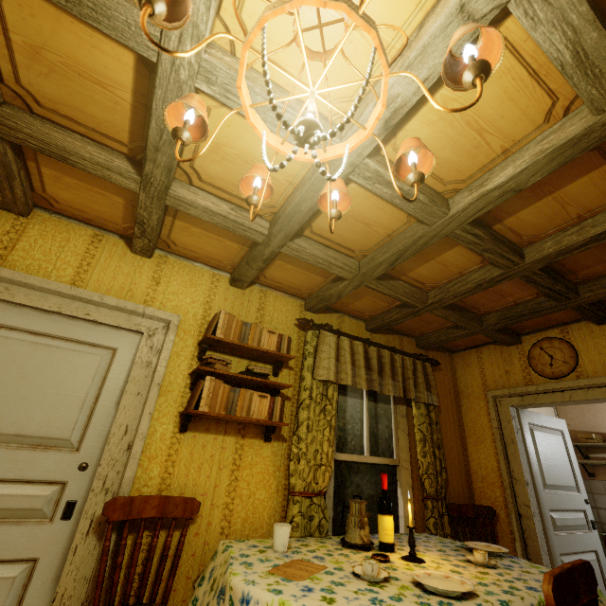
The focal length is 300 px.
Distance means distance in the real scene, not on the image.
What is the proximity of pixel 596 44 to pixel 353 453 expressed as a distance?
3118 millimetres

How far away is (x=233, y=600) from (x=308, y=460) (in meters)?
1.18

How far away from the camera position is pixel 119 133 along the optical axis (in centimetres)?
169

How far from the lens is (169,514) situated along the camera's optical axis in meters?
1.92

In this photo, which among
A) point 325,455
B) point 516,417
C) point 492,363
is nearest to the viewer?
point 325,455

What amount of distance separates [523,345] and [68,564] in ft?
14.6

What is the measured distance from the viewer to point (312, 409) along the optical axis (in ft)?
8.76

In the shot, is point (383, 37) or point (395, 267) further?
point (395, 267)

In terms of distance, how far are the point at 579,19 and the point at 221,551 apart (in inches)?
120

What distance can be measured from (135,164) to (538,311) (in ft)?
11.5

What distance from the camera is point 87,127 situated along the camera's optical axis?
5.49 ft

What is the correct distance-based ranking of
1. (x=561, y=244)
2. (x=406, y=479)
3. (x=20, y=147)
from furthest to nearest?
(x=406, y=479)
(x=561, y=244)
(x=20, y=147)

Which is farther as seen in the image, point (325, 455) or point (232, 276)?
point (232, 276)

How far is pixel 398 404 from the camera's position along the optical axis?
3.43m

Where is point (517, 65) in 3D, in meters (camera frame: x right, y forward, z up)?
(0.89, 1.26, 0.99)

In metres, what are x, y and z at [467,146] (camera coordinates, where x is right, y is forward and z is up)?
(0.86, 1.59, 0.82)

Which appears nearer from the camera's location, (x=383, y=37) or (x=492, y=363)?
(x=383, y=37)

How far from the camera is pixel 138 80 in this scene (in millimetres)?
1437

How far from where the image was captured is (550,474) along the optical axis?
3371mm

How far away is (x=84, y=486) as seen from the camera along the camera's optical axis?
191cm

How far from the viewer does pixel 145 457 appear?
2.07m

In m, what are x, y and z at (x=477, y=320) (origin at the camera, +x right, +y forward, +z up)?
(1.87, 3.24, -0.19)

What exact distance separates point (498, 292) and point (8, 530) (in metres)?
3.90
